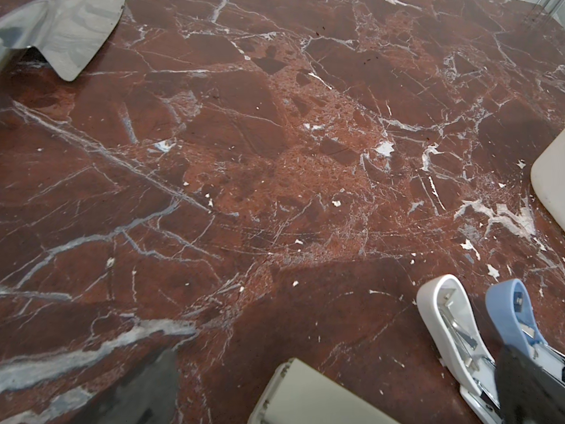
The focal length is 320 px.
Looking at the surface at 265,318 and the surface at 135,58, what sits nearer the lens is the surface at 265,318.
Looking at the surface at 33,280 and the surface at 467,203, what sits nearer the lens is the surface at 33,280.
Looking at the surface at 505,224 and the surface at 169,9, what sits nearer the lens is the surface at 505,224.
